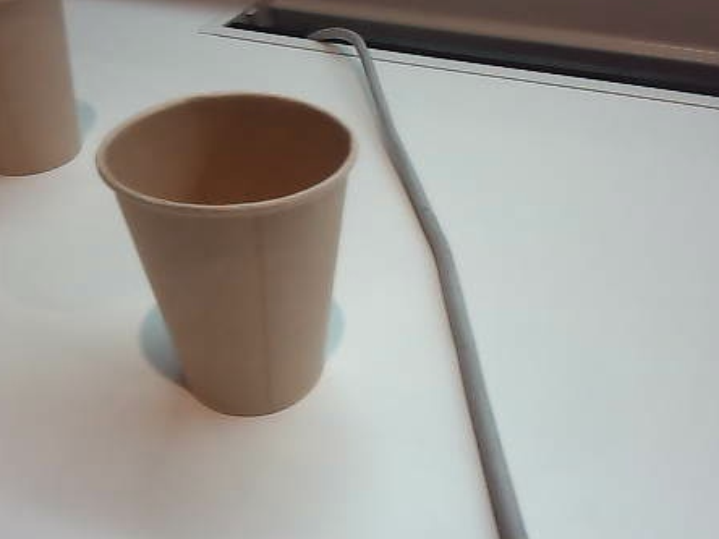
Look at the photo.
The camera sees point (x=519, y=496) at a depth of 232 mm.
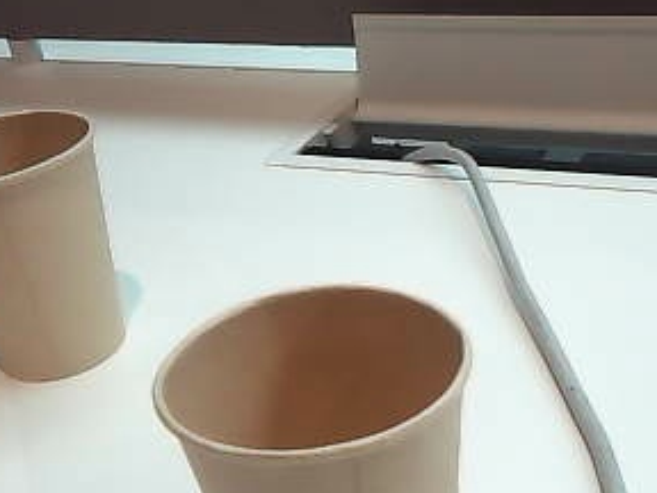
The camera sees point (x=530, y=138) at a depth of 603 mm.
